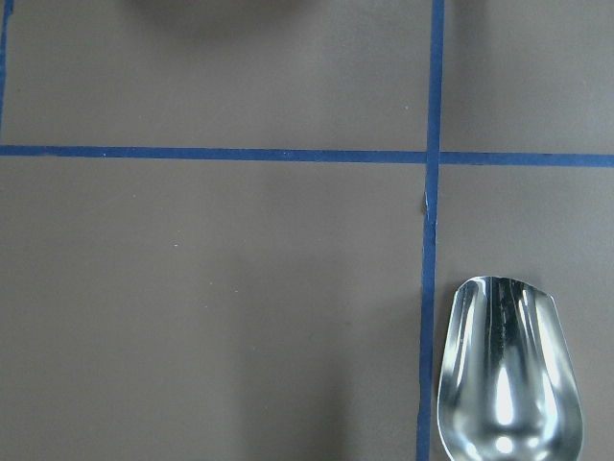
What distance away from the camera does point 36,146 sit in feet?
1.343

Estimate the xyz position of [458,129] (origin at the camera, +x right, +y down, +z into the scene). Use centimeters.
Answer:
(12.2, -8.1, 36.0)

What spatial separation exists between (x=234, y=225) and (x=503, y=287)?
220 mm

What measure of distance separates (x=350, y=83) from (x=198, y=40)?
143mm

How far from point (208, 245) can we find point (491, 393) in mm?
251

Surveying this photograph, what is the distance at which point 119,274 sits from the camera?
39.0 cm

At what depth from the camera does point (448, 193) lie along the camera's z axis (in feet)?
1.172

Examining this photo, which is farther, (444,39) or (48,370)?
(48,370)

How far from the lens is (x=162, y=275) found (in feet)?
1.261

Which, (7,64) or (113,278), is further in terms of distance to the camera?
(7,64)

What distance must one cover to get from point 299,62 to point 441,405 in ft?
0.979

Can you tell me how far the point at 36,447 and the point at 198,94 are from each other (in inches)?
13.44

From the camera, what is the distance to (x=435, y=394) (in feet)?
1.146

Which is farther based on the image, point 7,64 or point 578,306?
point 7,64

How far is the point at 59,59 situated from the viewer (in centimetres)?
41.3

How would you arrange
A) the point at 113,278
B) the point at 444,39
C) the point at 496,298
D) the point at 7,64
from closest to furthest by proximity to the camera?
the point at 496,298 < the point at 444,39 < the point at 113,278 < the point at 7,64

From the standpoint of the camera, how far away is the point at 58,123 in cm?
40.8

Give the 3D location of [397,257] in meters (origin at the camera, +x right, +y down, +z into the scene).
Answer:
(0.072, 0.023, 0.359)

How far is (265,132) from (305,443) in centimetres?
26.0

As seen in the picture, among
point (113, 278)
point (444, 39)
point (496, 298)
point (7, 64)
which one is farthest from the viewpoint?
point (7, 64)

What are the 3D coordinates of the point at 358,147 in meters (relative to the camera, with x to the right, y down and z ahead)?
(0.042, -0.068, 0.369)

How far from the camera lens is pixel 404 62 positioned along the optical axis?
36.9 cm

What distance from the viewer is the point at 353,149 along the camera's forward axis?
1.214 ft
